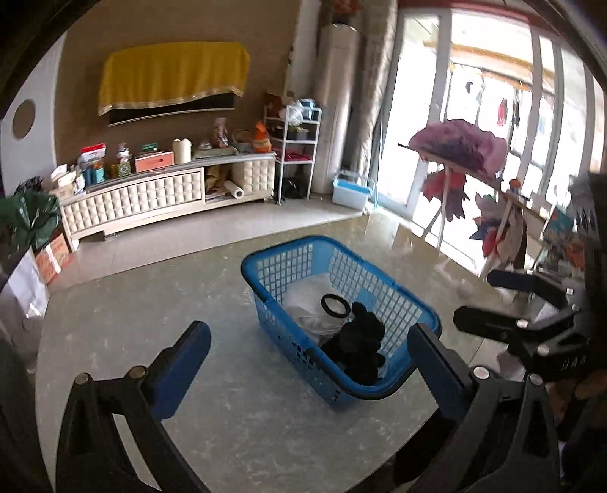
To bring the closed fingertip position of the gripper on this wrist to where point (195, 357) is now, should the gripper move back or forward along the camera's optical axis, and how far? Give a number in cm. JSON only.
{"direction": "back", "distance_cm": 4.2}

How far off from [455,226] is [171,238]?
2203 millimetres

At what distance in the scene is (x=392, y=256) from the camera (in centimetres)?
64.9

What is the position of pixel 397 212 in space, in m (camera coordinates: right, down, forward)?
(0.875, -0.400, 2.111)

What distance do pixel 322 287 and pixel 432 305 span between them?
307 mm

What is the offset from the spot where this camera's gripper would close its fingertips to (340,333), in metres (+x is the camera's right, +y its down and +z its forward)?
(0.045, 0.072, 0.167)

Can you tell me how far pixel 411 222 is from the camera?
6.620 feet

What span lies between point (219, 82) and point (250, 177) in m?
0.85

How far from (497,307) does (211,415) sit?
732 mm

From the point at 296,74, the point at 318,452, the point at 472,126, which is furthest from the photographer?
the point at 296,74

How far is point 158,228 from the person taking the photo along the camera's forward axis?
140.3 cm

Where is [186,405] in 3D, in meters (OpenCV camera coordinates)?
(-0.174, 0.219, 0.250)

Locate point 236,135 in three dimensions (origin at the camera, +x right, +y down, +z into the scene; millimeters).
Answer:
(-564, -949, 1627)

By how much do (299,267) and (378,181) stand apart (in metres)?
2.01

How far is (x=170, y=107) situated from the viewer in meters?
1.24

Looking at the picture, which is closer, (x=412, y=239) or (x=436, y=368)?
(x=436, y=368)

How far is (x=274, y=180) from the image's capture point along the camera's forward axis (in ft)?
6.10

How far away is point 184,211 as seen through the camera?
1.51 metres

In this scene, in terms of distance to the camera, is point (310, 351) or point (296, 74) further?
point (296, 74)

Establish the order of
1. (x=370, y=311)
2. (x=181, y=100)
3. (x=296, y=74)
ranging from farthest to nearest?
(x=296, y=74), (x=181, y=100), (x=370, y=311)

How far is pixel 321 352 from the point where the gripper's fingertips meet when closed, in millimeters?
118

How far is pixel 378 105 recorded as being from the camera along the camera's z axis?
5.700 ft

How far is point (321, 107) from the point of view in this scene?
171.7 cm

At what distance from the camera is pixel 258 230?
1.54 meters

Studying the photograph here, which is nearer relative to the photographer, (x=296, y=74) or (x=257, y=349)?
(x=257, y=349)

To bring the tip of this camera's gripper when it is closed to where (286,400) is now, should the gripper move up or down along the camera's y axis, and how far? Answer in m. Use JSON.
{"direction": "down", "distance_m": 0.177}

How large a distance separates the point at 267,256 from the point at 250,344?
154mm
